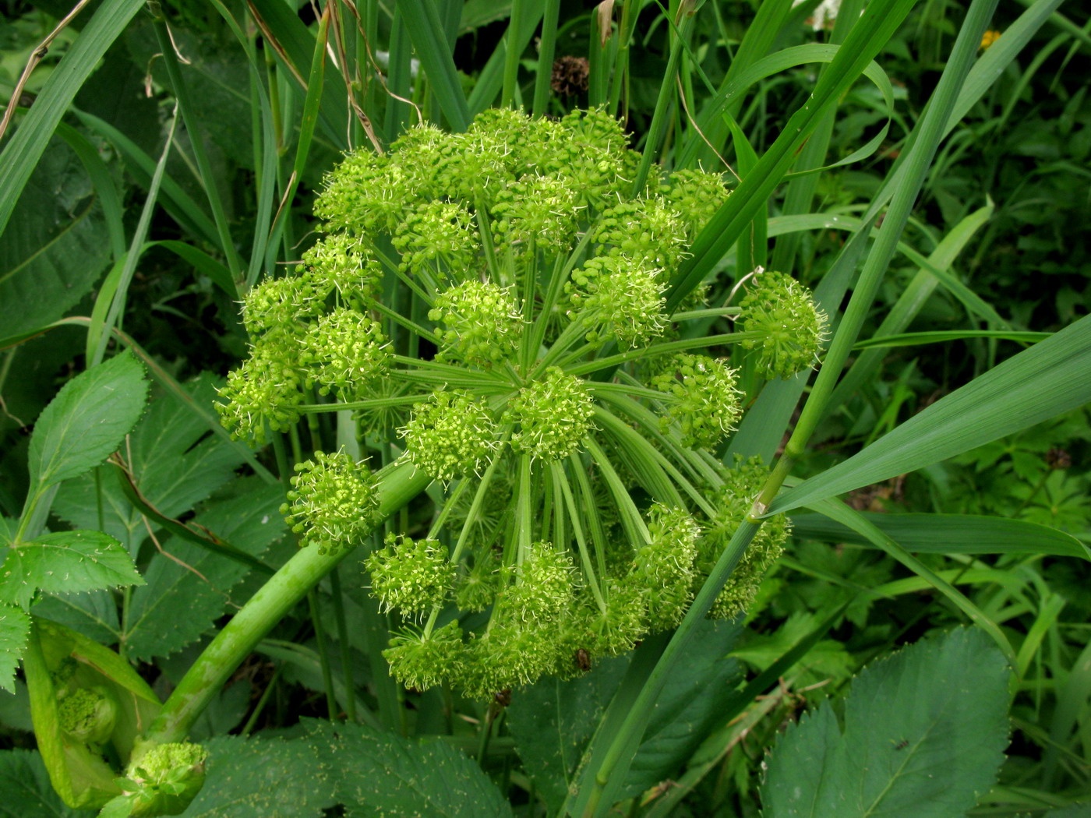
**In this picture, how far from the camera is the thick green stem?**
9.8in

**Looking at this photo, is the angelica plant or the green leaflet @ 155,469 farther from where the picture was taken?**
the green leaflet

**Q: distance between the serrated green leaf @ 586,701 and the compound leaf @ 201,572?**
5.1in

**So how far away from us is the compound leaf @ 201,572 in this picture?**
12.4in

